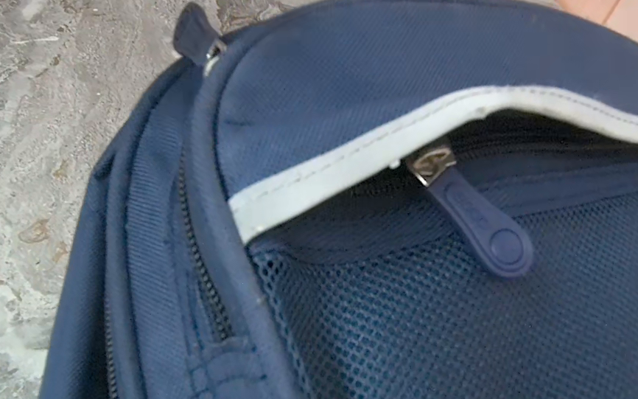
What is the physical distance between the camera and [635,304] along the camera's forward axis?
0.489ft

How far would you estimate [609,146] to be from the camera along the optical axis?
17.9 cm

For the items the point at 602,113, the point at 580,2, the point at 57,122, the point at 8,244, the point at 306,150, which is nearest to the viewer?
the point at 306,150

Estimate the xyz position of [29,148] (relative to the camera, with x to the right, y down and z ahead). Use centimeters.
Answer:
(-17.2, -2.6, 30.5)

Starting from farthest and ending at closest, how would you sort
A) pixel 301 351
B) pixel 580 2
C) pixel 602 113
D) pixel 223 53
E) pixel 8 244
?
1. pixel 580 2
2. pixel 8 244
3. pixel 602 113
4. pixel 223 53
5. pixel 301 351

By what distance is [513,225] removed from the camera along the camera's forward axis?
13.5 centimetres

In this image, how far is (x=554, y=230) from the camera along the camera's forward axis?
0.147m

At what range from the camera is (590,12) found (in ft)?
1.767

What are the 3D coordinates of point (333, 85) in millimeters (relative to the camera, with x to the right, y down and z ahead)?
(4, -27, 137)

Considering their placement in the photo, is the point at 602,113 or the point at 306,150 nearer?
the point at 306,150

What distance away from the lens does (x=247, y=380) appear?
9.7cm

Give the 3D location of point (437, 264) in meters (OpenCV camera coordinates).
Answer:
(0.029, 0.016, 0.122)

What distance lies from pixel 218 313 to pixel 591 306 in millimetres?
107

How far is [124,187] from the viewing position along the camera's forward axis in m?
0.157

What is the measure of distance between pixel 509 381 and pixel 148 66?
32.9 centimetres

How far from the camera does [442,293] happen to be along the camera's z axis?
0.118m

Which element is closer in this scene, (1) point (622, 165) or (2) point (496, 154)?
(2) point (496, 154)

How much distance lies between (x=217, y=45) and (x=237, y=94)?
0.038m

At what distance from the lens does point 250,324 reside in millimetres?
97

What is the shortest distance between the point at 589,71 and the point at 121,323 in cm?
17.5

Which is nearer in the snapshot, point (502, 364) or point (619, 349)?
point (502, 364)

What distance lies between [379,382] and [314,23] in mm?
103

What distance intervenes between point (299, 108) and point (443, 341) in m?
0.065
